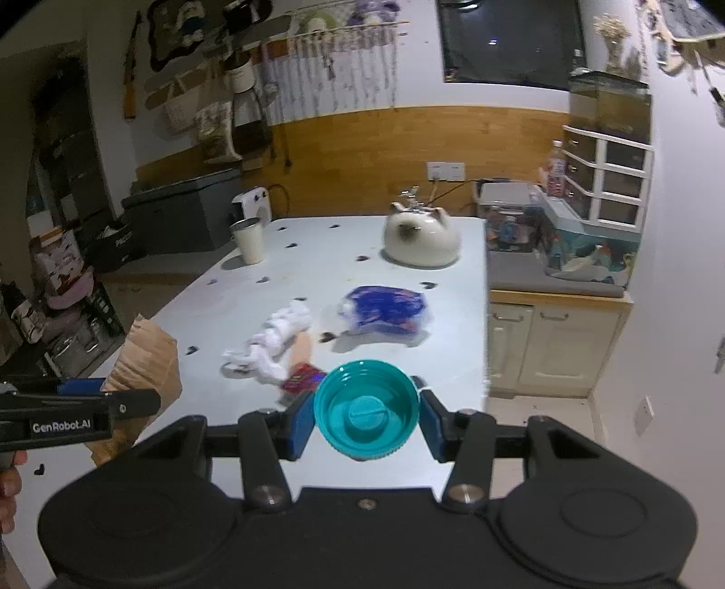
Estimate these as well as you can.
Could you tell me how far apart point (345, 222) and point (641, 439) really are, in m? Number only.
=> 1.142
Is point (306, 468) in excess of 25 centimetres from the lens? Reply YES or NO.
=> YES
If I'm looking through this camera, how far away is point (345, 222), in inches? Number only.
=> 39.8
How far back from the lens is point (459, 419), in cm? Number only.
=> 9.8
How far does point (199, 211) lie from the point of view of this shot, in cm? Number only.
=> 146.2
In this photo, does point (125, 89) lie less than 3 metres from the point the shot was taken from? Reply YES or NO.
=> YES
